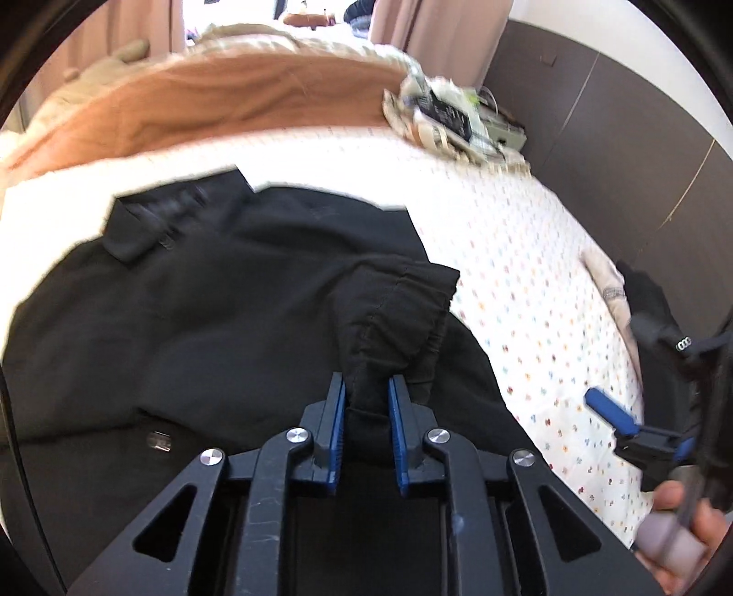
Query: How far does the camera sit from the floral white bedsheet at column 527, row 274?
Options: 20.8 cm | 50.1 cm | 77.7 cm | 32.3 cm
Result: 32.3 cm
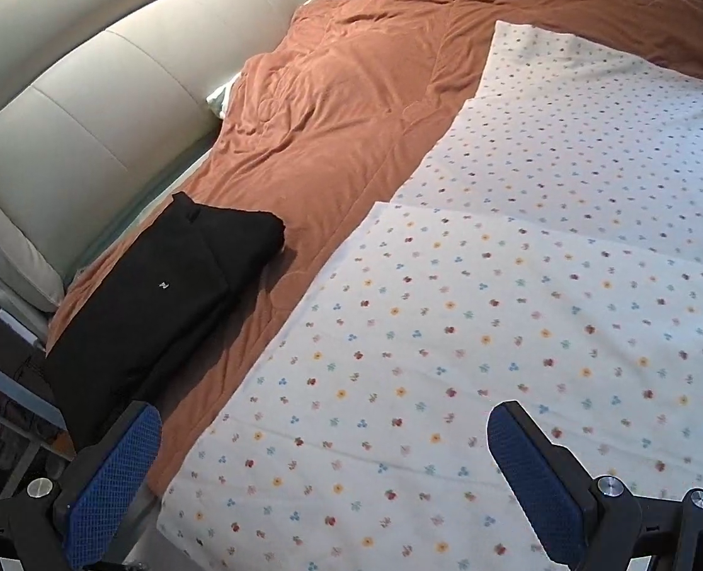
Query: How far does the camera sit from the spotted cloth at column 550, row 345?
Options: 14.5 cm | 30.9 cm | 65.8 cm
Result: 30.9 cm
